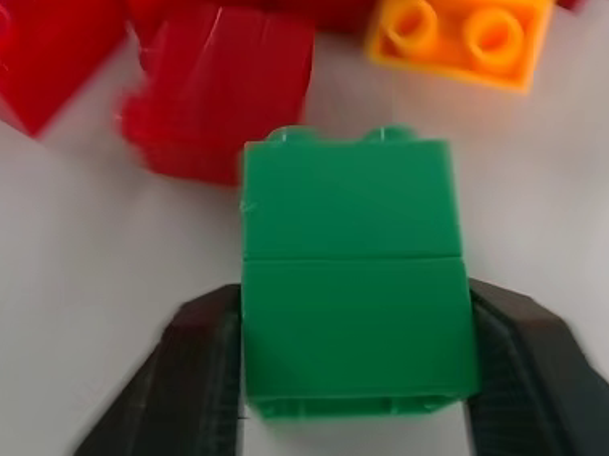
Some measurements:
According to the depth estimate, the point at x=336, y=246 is 9.0 cm from the camera.
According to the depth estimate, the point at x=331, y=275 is 8.9 cm from the camera.
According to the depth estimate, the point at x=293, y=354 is 8.5 cm from the camera.
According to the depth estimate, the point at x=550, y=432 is 6.2 cm from the camera.
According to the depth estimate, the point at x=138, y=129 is 12.2 cm from the camera.
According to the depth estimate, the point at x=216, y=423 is 6.6 cm from the camera.
